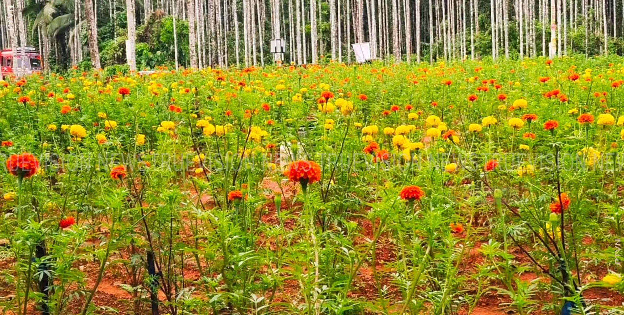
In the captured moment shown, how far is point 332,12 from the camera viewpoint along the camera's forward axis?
896 inches

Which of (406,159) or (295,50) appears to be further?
(295,50)

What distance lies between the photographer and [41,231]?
179 centimetres

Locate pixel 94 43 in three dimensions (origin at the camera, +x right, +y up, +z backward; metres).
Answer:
(-5.32, 2.79, -13.49)

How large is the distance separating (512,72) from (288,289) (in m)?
6.59

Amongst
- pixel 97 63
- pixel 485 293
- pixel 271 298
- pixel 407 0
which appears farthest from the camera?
pixel 407 0

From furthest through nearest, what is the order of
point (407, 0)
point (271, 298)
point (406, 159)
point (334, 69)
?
point (407, 0) → point (334, 69) → point (406, 159) → point (271, 298)

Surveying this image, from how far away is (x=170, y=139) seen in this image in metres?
3.31

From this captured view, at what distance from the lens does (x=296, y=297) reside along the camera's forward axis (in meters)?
2.45

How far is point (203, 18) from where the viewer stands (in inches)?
1334

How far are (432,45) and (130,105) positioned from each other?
27.0 m

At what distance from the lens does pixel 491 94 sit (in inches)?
223

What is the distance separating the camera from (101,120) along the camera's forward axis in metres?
4.14

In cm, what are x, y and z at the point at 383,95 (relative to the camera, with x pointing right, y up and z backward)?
(76, 66, -583)

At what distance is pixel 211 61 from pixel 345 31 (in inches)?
541

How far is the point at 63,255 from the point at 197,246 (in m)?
0.99

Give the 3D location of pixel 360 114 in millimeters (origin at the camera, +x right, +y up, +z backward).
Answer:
(431, 381, -4855)

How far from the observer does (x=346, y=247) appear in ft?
7.41

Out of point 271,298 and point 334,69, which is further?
point 334,69

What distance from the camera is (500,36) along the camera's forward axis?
3123 cm

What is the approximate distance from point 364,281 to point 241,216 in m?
0.70

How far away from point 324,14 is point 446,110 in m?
34.4

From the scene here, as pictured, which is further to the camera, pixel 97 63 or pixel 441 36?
pixel 441 36
